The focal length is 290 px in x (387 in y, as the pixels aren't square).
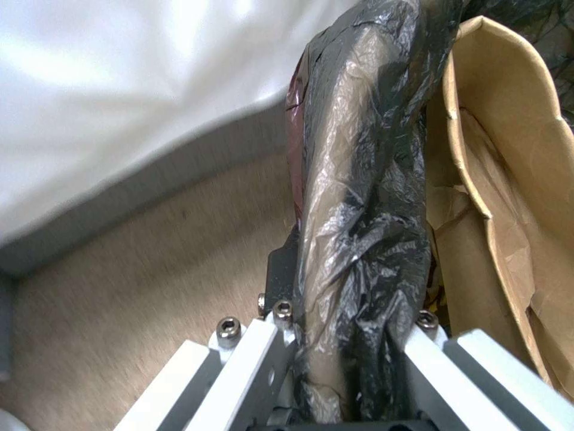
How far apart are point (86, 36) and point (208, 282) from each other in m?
0.350

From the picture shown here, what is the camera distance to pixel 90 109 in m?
0.219

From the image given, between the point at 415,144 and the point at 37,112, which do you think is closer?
the point at 415,144

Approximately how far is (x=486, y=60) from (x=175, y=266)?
472 mm

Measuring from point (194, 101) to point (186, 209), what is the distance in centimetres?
27.8

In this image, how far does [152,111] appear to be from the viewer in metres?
0.252

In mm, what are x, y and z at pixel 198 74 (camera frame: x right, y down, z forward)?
(-71, -86, 234)

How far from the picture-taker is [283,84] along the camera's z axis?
0.252 m

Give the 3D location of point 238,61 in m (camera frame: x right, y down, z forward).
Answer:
(-0.038, -0.094, 0.234)

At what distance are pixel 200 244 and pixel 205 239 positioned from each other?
1.2 centimetres

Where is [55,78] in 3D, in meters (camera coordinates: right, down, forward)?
(-0.157, -0.071, 0.195)

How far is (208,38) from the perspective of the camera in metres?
0.208

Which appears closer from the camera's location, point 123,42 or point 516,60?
point 516,60

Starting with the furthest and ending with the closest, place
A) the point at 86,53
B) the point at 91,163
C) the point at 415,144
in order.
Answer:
1. the point at 91,163
2. the point at 86,53
3. the point at 415,144

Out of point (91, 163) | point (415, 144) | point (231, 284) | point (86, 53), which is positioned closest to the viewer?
point (415, 144)

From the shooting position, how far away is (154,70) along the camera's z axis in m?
0.222

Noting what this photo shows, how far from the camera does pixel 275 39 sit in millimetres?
225

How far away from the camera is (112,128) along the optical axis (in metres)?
0.241

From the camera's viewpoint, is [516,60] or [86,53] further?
[86,53]

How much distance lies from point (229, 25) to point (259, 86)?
0.179ft

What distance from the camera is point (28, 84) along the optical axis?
19.0 centimetres

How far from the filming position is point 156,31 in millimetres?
204
